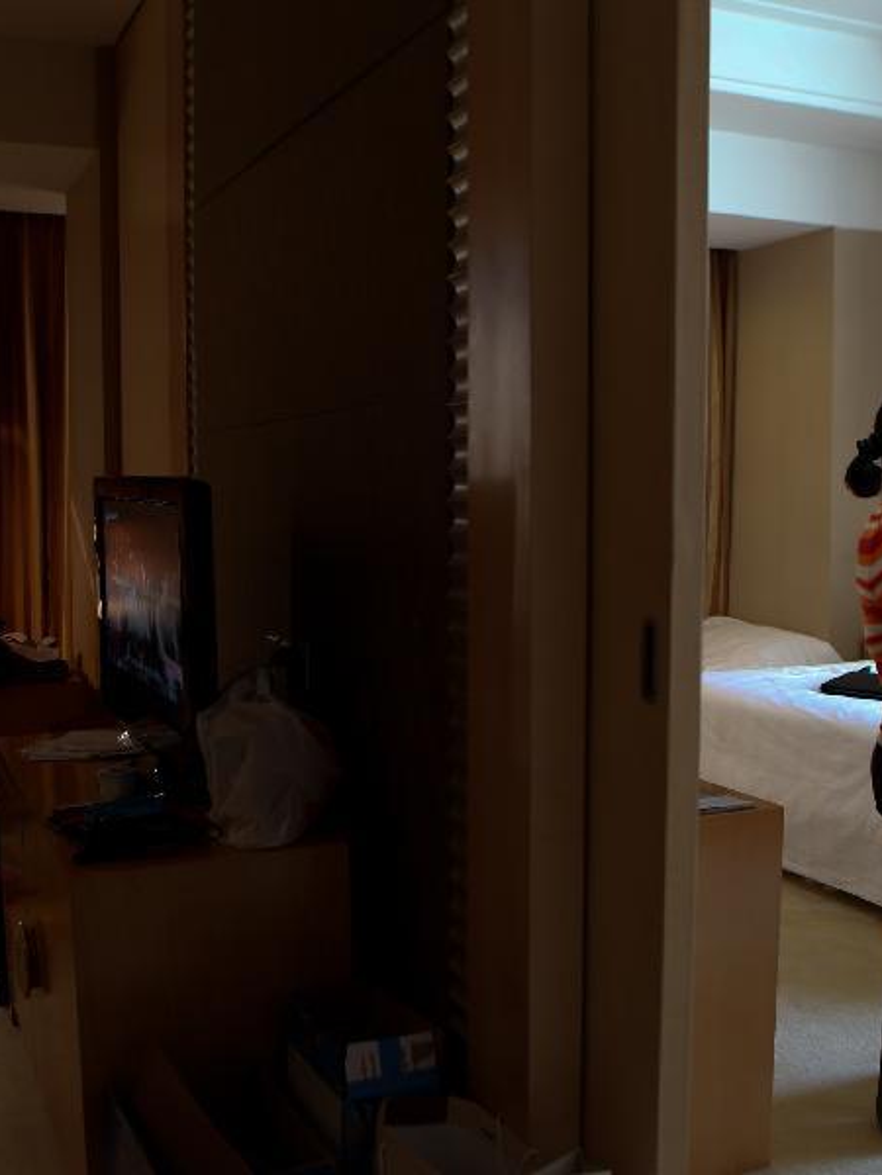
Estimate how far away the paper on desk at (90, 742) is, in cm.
281.6
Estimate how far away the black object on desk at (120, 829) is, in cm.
206.8
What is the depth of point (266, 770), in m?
2.086
